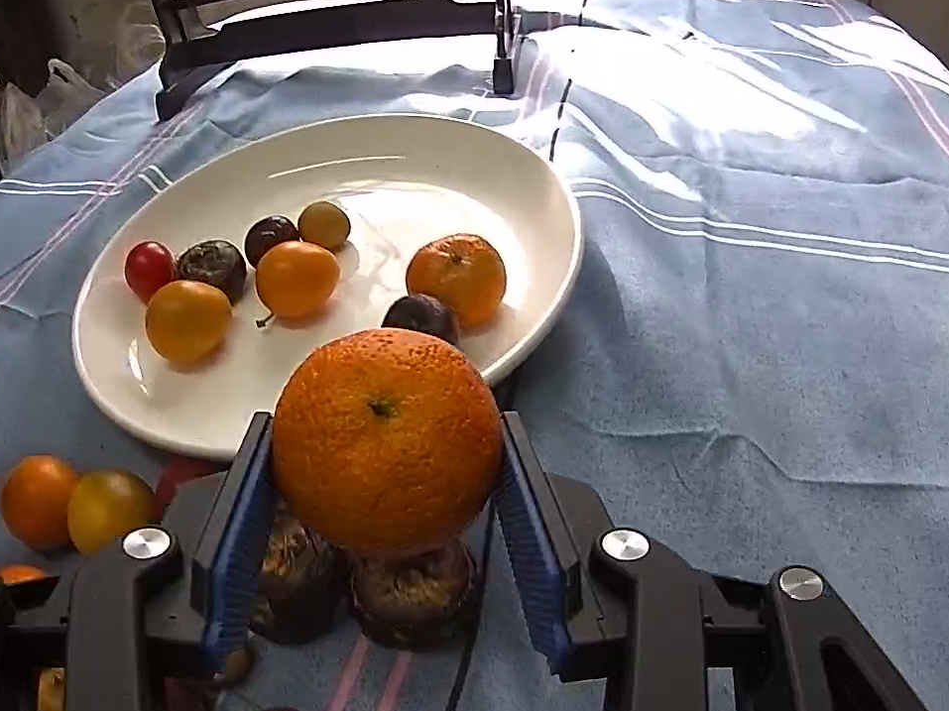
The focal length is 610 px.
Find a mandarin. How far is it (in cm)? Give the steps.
Position in the image: (387, 420)
Edge pixels: (272, 442), (500, 442)
Apparent size = 500 - 272 = 228 px
Real size ~ 4.3 cm
Distance from the camera = focal length * real size / apparent size = 610 * 4.3 / 228 = 11.5 cm
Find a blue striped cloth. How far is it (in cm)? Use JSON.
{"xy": [839, 340], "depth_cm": 22.1}
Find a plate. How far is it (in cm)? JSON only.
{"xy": [415, 178], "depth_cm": 36.3}
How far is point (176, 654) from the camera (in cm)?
6.3
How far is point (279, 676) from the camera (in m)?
0.163
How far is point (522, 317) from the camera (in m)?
0.251
